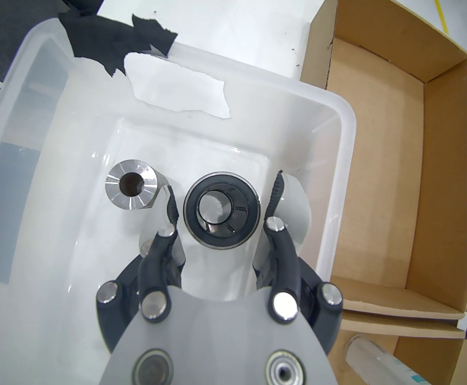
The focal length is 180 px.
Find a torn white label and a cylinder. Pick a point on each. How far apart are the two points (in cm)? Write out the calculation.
Torn white label: pixel (174, 87), depth ≈ 12.2 cm
Cylinder: pixel (145, 193), depth ≈ 12.9 cm
Offset in the image plane ≈ 7.9 cm
Depth offset = 12.9 − 12.2 = 0.7 cm
Straight-line distance = √(offset in the image plane² + depth offset²) = √(7.9² + 0.7²) = 7.9 cm
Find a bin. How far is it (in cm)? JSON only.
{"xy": [340, 120], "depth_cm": 10.2}
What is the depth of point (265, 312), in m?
0.056
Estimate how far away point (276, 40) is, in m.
0.214
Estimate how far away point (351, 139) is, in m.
0.101
